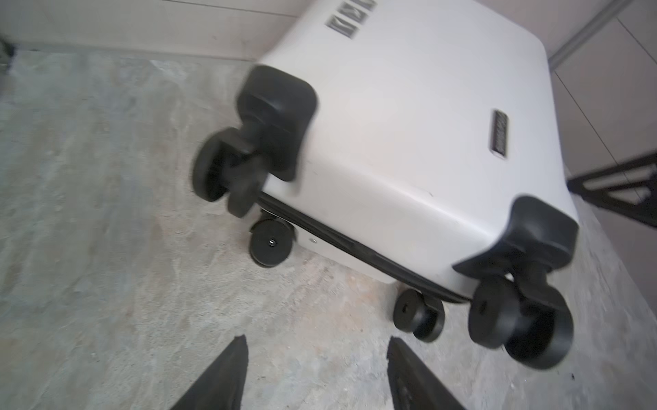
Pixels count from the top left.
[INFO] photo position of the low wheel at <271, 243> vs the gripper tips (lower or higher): higher
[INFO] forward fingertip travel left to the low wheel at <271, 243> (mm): 199
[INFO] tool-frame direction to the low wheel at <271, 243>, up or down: down
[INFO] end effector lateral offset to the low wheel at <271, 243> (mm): left by 60
